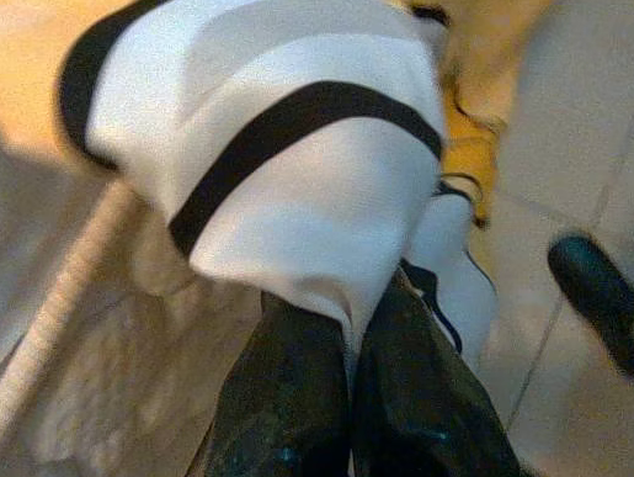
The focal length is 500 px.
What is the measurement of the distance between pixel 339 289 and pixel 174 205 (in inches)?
1.09

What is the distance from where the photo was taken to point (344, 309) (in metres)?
0.068

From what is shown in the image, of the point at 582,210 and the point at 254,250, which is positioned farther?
the point at 582,210

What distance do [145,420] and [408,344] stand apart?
0.214 m

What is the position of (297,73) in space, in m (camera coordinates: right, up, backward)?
(-0.003, 0.023, -0.070)

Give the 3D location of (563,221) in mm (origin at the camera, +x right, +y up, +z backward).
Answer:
(320, 22, -657)

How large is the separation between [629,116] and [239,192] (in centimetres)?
76.6

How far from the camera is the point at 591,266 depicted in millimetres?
618

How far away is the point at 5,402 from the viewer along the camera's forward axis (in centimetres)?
15.5

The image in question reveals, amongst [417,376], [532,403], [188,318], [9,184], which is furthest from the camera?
[532,403]

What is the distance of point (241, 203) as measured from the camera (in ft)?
0.226

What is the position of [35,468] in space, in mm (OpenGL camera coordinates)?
(-104, -85, -180)

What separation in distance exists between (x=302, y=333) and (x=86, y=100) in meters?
0.052

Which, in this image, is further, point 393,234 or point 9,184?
point 9,184

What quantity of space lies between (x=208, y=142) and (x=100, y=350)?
14.0 centimetres

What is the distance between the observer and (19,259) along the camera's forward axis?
0.463ft

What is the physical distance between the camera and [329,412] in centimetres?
6.2

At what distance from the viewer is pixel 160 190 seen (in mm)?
75

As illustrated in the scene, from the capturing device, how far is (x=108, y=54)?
0.263ft

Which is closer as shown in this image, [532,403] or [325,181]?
[325,181]

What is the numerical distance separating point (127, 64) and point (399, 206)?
0.048 m

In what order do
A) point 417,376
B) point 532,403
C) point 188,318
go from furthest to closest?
1. point 532,403
2. point 188,318
3. point 417,376

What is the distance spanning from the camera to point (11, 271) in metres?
0.141
